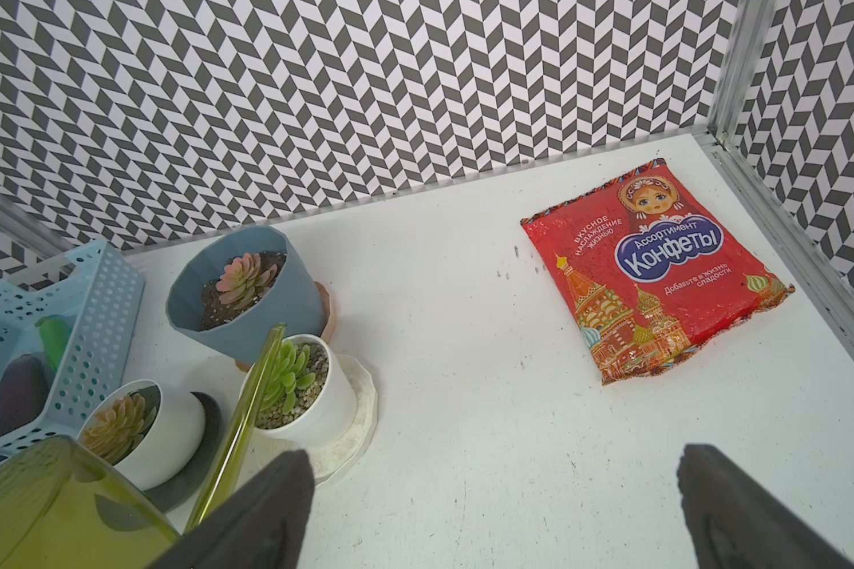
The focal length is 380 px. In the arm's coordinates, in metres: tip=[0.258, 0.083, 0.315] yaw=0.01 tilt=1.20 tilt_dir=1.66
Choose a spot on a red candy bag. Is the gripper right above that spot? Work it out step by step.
Red candy bag: at (649, 268)
Where the gripper would land: (547, 566)
Gap right in the image ~ 0.144 m
Gap up in the image ~ 0.241 m
Image right, in the arm's axes = (cos(yaw), sin(yaw)) = (cos(0.01), sin(0.01)) = (1.000, 0.010)
Image up, in the arm's axes = (-sin(yaw), cos(yaw)) = (-0.010, 1.000)
Move = gap right * image right + gap up * image up = 0.144 * (1.000, 0.010) + 0.241 * (-0.010, 1.000) = (0.142, 0.242) m
Target = tip + move = (0.258, 0.083) + (0.142, 0.242) = (0.400, 0.325) m
Length of the move = sqrt(0.142**2 + 0.242**2) = 0.281 m
Lined up (within 0.02 m)? 0.281 >= 0.02, so no
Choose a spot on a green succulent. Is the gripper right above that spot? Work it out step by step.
Green succulent: at (289, 375)
Where the gripper would land: (547, 566)
Gap right in the image ~ -0.225 m
Gap up in the image ~ 0.128 m
Image right, in the arm's axes = (cos(yaw), sin(yaw)) = (cos(0.01), sin(0.01)) = (1.000, 0.010)
Image up, in the arm's axes = (-sin(yaw), cos(yaw)) = (-0.010, 1.000)
Move = gap right * image right + gap up * image up = -0.225 * (1.000, 0.010) + 0.128 * (-0.010, 1.000) = (-0.226, 0.126) m
Target = tip + move = (0.258, 0.083) + (-0.226, 0.126) = (0.032, 0.209) m
Length of the move = sqrt((-0.226)**2 + 0.126**2) = 0.259 m
Lined up (within 0.02 m)? 0.259 >= 0.02, so no
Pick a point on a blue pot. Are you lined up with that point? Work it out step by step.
Blue pot: at (251, 317)
Where the gripper would land: (547, 566)
Gap right in the image ~ -0.278 m
Gap up in the image ~ 0.185 m
Image right, in the arm's axes = (cos(yaw), sin(yaw)) = (cos(0.01), sin(0.01)) = (1.000, 0.010)
Image up, in the arm's axes = (-sin(yaw), cos(yaw)) = (-0.010, 1.000)
Move = gap right * image right + gap up * image up = -0.278 * (1.000, 0.010) + 0.185 * (-0.010, 1.000) = (-0.280, 0.182) m
Target = tip + move = (0.258, 0.083) + (-0.280, 0.182) = (-0.022, 0.265) m
Length of the move = sqrt((-0.280)**2 + 0.182**2) = 0.334 m
Lined up (within 0.02 m)? 0.334 >= 0.02, so no
